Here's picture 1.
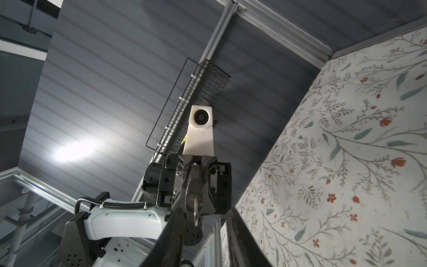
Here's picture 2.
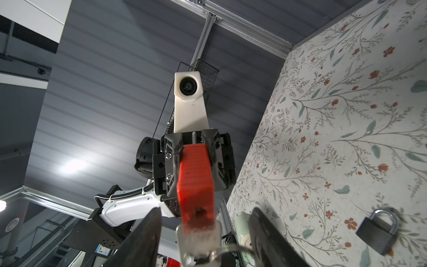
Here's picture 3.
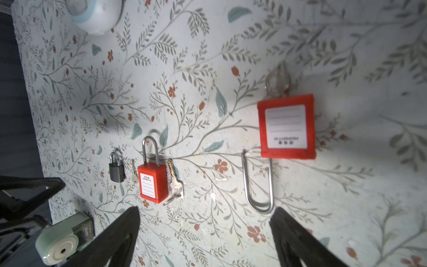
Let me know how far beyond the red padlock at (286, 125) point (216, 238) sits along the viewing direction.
2.9 inches
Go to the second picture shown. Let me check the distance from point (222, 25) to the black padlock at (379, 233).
29.7 inches
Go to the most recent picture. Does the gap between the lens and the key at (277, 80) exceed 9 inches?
nope
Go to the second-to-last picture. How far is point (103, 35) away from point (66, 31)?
5.9 inches
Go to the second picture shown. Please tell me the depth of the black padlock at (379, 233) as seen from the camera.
7.7 inches
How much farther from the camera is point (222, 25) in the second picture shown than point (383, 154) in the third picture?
22.2 inches
